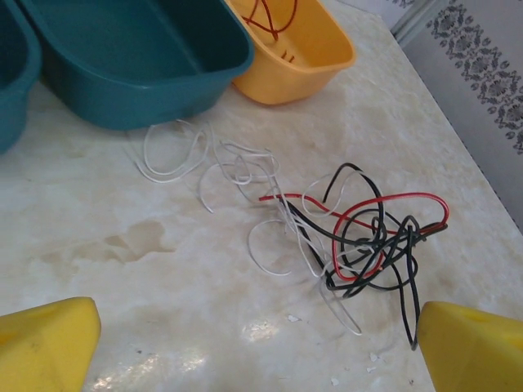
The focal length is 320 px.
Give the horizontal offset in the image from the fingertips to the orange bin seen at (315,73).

Should be 5.6 centimetres to the right.

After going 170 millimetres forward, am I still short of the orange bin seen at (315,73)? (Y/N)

Y

